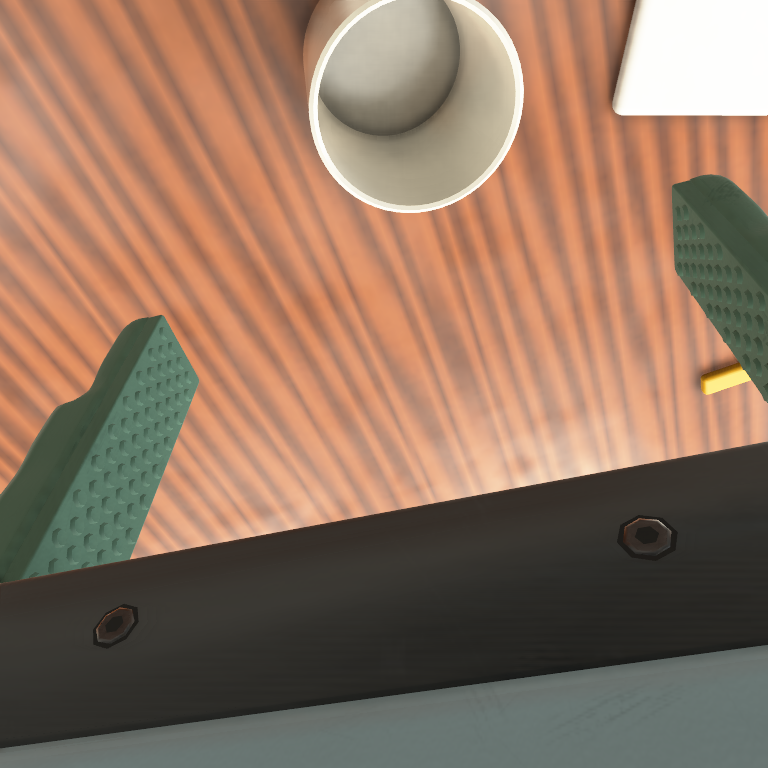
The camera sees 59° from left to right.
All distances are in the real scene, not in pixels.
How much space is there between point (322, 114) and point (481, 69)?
0.232 ft

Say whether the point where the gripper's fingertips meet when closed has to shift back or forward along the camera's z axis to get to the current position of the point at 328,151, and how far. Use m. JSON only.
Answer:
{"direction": "forward", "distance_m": 0.111}

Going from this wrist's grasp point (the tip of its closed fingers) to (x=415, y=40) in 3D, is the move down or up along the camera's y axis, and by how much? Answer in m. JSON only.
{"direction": "up", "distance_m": 0.137}

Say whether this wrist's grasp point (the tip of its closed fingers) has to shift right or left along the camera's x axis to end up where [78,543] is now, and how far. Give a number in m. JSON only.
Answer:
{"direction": "left", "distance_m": 0.055}

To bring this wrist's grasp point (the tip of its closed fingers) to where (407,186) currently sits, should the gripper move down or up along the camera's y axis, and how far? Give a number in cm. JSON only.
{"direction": "up", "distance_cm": 6.3}

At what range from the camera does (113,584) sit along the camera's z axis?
7.1 cm

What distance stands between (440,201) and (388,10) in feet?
0.327

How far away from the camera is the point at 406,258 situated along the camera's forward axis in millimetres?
387

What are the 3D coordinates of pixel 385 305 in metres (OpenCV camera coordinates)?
(0.001, -0.046, 0.404)

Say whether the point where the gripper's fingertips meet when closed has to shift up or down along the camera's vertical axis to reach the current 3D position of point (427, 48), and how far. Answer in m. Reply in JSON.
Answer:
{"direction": "up", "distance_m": 0.135}

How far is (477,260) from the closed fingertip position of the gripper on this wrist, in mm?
253

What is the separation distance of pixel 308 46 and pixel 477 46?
71 millimetres

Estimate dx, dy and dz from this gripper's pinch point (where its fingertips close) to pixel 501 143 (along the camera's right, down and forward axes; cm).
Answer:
(4.0, -7.3, 11.5)

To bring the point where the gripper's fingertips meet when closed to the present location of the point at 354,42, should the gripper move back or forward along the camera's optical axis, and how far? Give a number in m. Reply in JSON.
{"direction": "forward", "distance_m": 0.159}

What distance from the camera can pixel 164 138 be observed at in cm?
33.0

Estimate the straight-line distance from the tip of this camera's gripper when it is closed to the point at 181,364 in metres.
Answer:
0.055

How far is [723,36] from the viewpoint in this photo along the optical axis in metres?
0.326

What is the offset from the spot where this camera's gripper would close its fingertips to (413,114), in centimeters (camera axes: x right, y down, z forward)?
(0.8, -11.1, 18.2)

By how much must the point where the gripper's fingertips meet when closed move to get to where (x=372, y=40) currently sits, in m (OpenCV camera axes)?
(-0.011, -0.136, 0.160)

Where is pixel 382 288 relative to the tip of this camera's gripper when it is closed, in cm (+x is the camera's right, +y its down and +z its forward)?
(-0.7, -3.5, 24.6)
